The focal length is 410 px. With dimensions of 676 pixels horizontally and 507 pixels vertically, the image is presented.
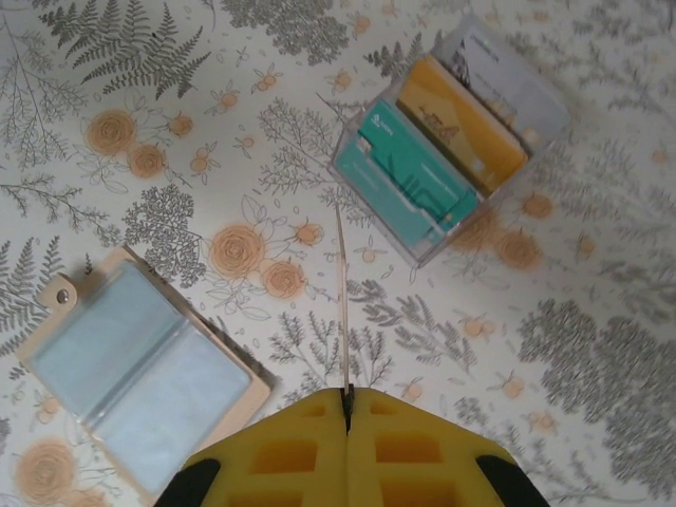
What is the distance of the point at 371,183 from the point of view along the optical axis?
291 millimetres

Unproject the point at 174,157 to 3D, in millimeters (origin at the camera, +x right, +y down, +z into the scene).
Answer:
(-132, -75, 325)

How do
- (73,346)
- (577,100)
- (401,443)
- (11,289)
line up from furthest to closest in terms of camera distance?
(577,100) → (11,289) → (73,346) → (401,443)

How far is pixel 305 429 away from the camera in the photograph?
0.239 feet

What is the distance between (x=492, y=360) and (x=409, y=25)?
0.921 ft

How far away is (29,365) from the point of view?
0.29 meters

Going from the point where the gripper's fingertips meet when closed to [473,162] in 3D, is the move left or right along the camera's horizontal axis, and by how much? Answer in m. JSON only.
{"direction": "right", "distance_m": 0.087}

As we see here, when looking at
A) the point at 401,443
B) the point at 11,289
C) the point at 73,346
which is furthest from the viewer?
the point at 11,289

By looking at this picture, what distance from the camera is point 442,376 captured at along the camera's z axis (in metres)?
0.28

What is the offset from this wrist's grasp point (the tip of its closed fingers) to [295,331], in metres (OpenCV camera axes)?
(-0.034, 0.020, 0.199)

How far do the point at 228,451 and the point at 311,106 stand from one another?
0.31 meters

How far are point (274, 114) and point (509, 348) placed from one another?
252 millimetres

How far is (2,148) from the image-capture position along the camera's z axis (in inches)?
13.00

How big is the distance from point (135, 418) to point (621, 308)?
1.137 ft

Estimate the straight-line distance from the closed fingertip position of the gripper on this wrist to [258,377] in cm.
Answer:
19.9

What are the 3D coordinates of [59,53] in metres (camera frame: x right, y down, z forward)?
(-0.242, -0.172, 0.350)

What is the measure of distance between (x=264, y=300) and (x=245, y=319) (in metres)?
0.02

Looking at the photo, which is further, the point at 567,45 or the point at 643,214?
the point at 567,45

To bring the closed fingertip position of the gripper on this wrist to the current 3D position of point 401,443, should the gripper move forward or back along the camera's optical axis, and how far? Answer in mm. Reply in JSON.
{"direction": "back", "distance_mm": 22}

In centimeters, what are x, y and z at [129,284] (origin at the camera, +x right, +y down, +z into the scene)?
(-15.1, 2.2, 29.2)

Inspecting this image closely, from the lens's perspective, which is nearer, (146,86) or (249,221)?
(249,221)

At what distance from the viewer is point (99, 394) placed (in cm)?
27.5

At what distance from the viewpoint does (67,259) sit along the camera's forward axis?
0.31 metres

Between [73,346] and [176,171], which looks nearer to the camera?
[73,346]

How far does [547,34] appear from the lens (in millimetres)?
346

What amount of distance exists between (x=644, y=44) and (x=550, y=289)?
0.755 ft

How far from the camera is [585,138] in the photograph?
323mm
